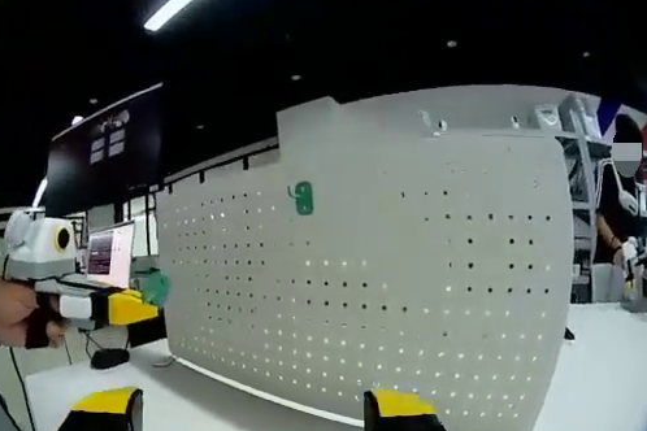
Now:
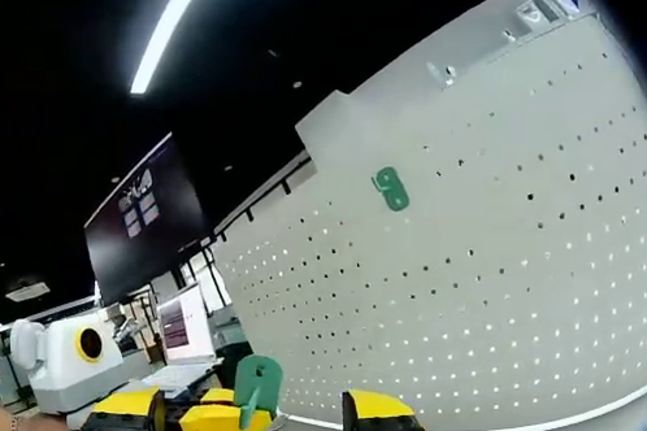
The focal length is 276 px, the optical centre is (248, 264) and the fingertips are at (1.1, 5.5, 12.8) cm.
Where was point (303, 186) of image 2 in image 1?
[261, 168]
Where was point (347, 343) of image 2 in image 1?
[248, 320]
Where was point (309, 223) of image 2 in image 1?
[249, 200]
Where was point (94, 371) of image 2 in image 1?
[59, 257]
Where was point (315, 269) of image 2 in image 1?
[236, 246]
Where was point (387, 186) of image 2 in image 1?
[300, 195]
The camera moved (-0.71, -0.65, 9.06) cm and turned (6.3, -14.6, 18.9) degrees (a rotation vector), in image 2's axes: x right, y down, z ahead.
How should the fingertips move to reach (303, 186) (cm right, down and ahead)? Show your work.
In image 1: (261, 168)
Lens distortion: too large to triangulate
Depth by eye ~ 32.9 cm
Right of the camera ~ 6.8 cm
Down from the camera ~ -9.7 cm
From the fingertips = (right, down, depth) - fingertips = (6.8, -9.7, 32.9) - (1.1, 5.5, 12.8) = (5.7, -15.2, 20.1) cm
Would closing now pinch that exact spot? no
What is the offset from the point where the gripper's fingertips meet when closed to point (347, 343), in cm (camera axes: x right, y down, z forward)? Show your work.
In image 1: (248, 320)
Lens distortion: too large to triangulate
Depth by eye ~ 33.6 cm
Right of the camera ~ 13.0 cm
Down from the camera ~ 10.4 cm
From the fingertips = (right, down, depth) - fingertips = (13.0, 10.4, 33.6) - (1.1, 5.5, 12.8) = (11.9, 4.9, 20.8) cm
Would closing now pinch that exact spot? no
